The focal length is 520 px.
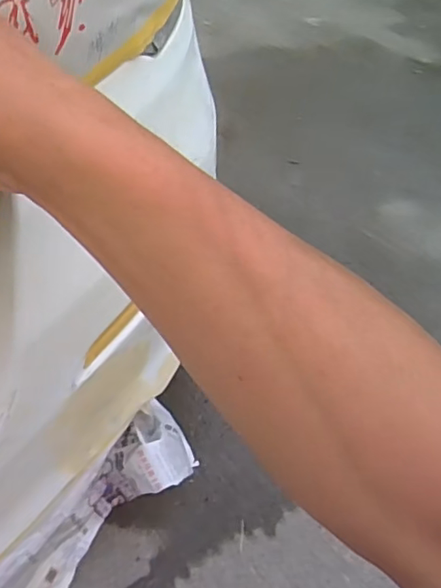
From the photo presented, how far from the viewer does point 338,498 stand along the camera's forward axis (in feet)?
0.654

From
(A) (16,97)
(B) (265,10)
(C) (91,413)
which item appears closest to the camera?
(A) (16,97)

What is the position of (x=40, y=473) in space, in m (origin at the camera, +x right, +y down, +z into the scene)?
(-0.164, 0.165, 0.494)

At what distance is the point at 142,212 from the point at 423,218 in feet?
4.179

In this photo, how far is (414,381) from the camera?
17.6 cm

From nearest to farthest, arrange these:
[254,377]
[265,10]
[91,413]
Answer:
[254,377]
[91,413]
[265,10]

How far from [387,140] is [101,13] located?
122.9 centimetres

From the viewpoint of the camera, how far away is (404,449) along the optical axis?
0.578 ft

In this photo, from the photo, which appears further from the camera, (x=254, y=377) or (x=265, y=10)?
(x=265, y=10)

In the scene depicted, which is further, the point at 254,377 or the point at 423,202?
the point at 423,202

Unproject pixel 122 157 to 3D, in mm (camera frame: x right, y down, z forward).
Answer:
(-31, -44, 168)

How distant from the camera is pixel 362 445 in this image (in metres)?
0.179

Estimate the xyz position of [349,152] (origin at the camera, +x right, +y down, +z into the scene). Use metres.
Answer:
(0.365, -0.398, 1.441)

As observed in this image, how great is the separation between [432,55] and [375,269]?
2.434ft

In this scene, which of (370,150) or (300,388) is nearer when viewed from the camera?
(300,388)

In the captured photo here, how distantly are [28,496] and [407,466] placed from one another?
427 mm

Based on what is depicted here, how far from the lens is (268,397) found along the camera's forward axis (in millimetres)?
187

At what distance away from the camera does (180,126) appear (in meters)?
0.428

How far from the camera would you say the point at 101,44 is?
31.0cm

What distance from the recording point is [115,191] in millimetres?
171

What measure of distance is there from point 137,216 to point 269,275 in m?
0.048

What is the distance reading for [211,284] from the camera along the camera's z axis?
179 mm

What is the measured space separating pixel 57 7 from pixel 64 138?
5.48 inches
